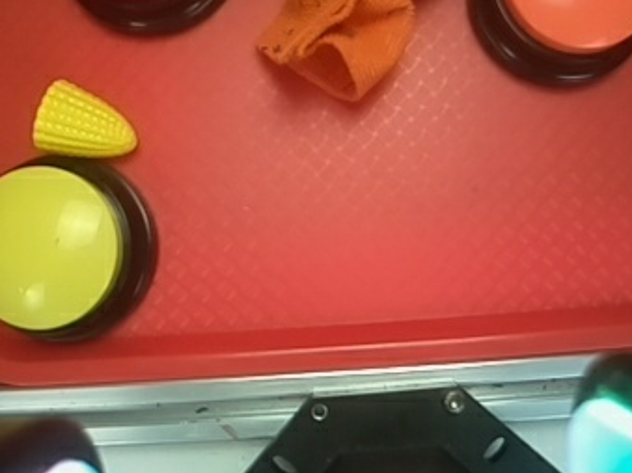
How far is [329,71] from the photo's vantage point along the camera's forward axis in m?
0.275

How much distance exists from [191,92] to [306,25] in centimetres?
7.4

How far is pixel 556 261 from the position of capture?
0.957 ft

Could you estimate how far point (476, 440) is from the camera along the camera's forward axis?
10.16 inches

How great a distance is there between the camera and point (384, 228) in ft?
0.963

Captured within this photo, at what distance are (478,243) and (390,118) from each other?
7.3cm

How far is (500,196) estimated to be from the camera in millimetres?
293

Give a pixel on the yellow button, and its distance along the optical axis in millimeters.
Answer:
[43,248], 253 millimeters

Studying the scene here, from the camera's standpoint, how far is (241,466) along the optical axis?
0.291 m

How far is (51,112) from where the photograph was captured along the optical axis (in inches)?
10.61

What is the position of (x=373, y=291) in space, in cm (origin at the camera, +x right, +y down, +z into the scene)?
(2.7, 2.6, 29.3)

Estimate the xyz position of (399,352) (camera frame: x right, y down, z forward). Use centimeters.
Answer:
(3.8, 5.3, 28.1)

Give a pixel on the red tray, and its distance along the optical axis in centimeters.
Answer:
[429, 244], 29.3 centimeters

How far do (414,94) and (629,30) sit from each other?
0.099 metres

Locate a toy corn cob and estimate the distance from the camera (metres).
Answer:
(81, 123), 0.274 metres

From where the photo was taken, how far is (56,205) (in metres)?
0.256

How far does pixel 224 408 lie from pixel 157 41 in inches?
7.06
